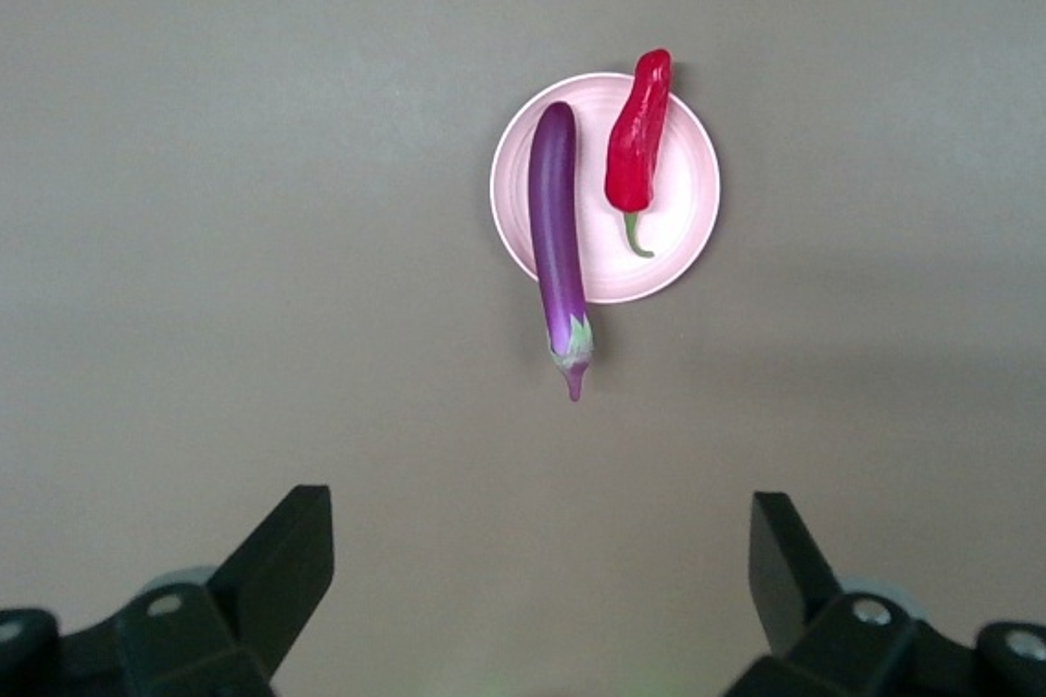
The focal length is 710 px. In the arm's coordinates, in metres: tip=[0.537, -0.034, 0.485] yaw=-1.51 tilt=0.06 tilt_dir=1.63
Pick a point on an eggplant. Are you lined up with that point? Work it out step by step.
Eggplant: pixel (556, 235)
Spot straight below the gripper: (609, 287)
Gap right in the image ~ -0.042 m
Gap up in the image ~ 0.049 m
Image right, in the arm's axes = (cos(yaw), sin(yaw)) = (cos(-1.51), sin(-1.51)) = (0.061, -0.998)
Image up, in the arm's axes = (-sin(yaw), cos(yaw)) = (0.998, 0.061)
Move = gap right * image right + gap up * image up = -0.042 * (0.061, -0.998) + 0.049 * (0.998, 0.061) = (0.046, 0.045) m
Target = tip + move = (0.537, -0.034) + (0.046, 0.045) = (0.583, 0.011) m
Length of the move = sqrt(0.046**2 + 0.045**2) = 0.064 m
Lined up (within 0.02 m)? 0.064 >= 0.02, so no
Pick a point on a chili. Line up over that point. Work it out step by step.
Chili: pixel (637, 147)
Spot straight below the gripper: (609, 287)
Gap right in the image ~ 0.026 m
Gap up in the image ~ 0.120 m
Image right, in the arm's axes = (cos(yaw), sin(yaw)) = (cos(-1.51), sin(-1.51)) = (0.061, -0.998)
Image up, in the arm's axes = (-sin(yaw), cos(yaw)) = (0.998, 0.061)
Move = gap right * image right + gap up * image up = 0.026 * (0.061, -0.998) + 0.120 * (0.998, 0.061) = (0.121, -0.019) m
Target = tip + move = (0.537, -0.034) + (0.121, -0.019) = (0.658, -0.053) m
Length of the move = sqrt(0.121**2 + (-0.019)**2) = 0.122 m
Lined up before the move (within 0.02 m)? 0.122 >= 0.02, so no
